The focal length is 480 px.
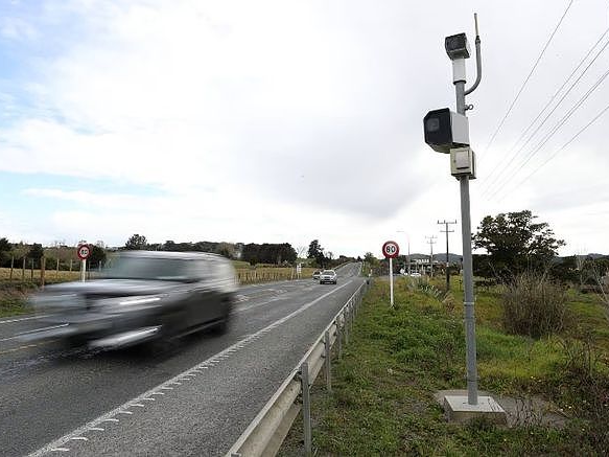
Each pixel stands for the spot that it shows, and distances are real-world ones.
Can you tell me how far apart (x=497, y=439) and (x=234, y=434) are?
272 centimetres

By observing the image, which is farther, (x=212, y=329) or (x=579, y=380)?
(x=212, y=329)

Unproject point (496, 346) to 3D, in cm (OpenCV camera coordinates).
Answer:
(436, 268, 1087)

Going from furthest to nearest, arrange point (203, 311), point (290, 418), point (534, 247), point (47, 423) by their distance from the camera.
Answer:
point (534, 247) > point (203, 311) > point (47, 423) > point (290, 418)

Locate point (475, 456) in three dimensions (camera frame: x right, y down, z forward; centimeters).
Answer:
(161, 215, 451)

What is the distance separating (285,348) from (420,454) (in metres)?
5.73

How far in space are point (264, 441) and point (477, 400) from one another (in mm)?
3895

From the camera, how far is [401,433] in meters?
5.13

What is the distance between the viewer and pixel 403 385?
7346mm

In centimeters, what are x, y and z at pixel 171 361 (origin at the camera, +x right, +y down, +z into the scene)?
(-235, 236, 852)

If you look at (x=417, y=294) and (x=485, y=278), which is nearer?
(x=417, y=294)

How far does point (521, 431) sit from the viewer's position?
201 inches

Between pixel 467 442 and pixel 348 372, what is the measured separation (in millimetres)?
2770

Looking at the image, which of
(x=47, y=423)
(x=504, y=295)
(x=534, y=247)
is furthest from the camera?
(x=534, y=247)

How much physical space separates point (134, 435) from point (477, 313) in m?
26.4

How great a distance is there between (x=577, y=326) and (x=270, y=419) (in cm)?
1762

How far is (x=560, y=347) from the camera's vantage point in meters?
11.7

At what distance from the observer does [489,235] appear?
58.1 meters

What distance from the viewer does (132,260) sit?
32.8 ft

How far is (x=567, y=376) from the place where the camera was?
7.65 metres

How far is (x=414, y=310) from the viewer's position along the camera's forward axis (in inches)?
740

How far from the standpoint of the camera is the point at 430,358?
9.30m

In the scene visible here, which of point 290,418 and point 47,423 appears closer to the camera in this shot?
point 290,418
